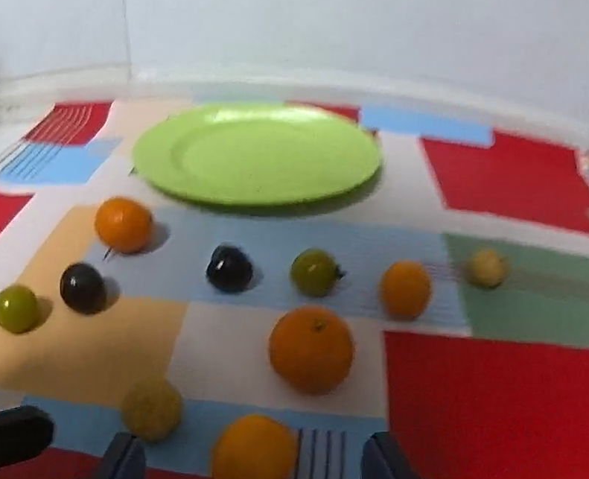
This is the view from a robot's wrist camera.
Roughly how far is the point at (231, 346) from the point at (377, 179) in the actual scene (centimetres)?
22.7
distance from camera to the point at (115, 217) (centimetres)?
27.7
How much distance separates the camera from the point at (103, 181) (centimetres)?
38.2
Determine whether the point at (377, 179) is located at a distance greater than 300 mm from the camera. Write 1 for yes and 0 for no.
1
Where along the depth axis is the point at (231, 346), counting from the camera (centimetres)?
23.6
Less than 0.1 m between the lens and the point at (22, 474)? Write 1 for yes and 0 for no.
0
